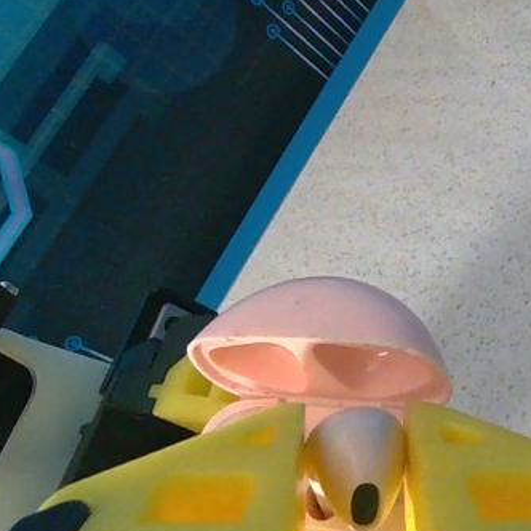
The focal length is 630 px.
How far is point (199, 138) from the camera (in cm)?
73.5
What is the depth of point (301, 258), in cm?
62.4
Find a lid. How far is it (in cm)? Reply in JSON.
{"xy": [309, 339], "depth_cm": 9.8}
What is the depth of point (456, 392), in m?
0.410
